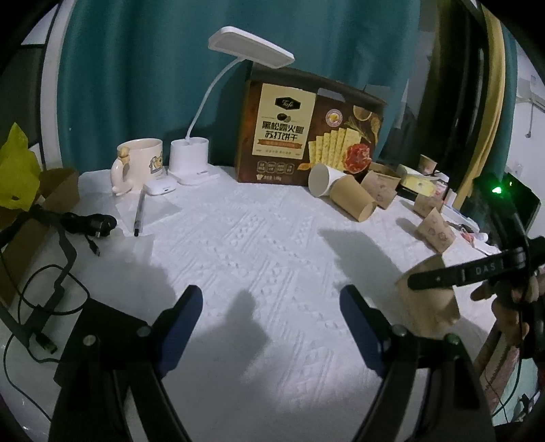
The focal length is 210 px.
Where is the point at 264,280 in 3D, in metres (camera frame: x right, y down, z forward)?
(-0.007, 0.056, 0.237)

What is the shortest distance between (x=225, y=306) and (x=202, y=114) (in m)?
0.44

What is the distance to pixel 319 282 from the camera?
9.81 inches

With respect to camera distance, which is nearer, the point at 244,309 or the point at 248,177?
the point at 244,309

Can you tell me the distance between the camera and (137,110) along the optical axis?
358mm

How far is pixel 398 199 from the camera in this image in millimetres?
545

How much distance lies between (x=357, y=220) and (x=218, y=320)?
1.032ft

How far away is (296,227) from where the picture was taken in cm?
33.6

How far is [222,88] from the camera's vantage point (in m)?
0.39

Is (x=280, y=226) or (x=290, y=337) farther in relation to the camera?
(x=280, y=226)

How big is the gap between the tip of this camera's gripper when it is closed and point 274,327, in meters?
0.08

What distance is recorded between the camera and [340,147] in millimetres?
432

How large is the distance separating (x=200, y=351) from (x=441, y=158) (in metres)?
1.42

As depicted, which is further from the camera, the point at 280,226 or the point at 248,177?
the point at 248,177

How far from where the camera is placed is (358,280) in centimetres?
26.1

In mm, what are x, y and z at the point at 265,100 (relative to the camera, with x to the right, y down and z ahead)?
(-10, -250, 340)

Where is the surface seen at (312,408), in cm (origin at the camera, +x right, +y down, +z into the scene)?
(3.6, 14.9, 12.7)

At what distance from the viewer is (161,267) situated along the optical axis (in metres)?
0.22

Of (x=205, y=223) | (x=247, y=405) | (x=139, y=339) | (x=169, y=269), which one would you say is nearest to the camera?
(x=139, y=339)

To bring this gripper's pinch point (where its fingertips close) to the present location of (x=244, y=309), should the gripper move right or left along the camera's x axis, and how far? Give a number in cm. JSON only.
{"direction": "left", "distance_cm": 2.6}

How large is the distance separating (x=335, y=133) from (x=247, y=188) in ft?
0.76

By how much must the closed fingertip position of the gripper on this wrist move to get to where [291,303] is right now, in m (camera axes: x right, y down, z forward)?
(0.023, 0.043, 0.087)

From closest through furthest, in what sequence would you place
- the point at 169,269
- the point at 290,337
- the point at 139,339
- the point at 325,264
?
the point at 139,339
the point at 290,337
the point at 169,269
the point at 325,264

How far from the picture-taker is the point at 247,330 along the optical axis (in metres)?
0.18

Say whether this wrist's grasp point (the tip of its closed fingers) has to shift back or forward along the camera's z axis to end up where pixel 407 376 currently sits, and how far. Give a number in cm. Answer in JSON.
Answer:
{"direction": "back", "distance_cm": 8.5}

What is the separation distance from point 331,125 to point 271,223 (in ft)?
0.85

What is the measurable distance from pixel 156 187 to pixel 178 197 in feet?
0.15
